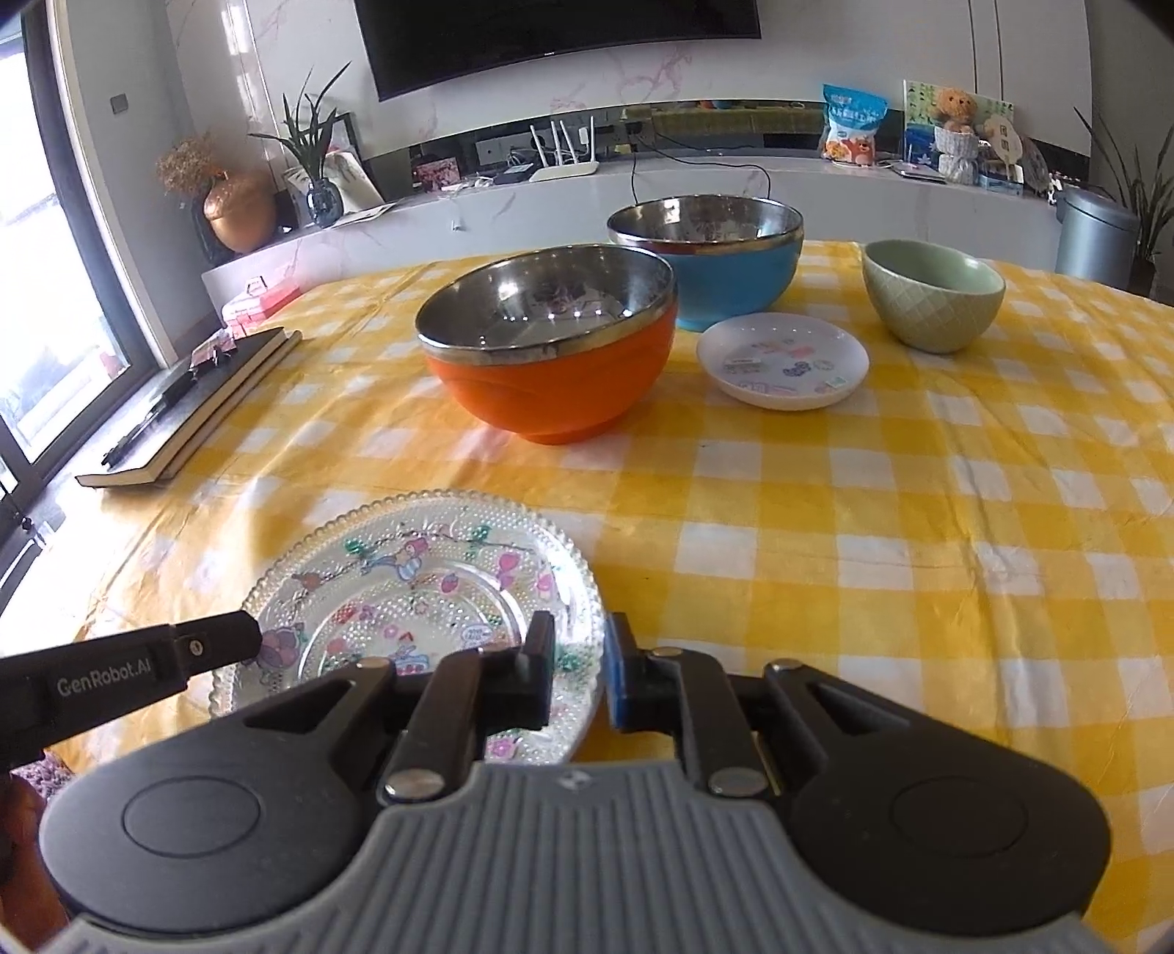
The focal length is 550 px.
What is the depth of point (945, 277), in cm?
28.3
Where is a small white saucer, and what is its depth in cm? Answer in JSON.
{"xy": [780, 362], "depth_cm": 28.1}
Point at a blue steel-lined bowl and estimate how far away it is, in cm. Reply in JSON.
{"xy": [731, 249], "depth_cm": 26.3}
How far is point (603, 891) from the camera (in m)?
0.040
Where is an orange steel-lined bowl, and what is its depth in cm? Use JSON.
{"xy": [503, 379], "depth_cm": 21.1}
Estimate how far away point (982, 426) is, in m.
0.224
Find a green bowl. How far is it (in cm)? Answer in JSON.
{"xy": [935, 296], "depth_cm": 23.4}
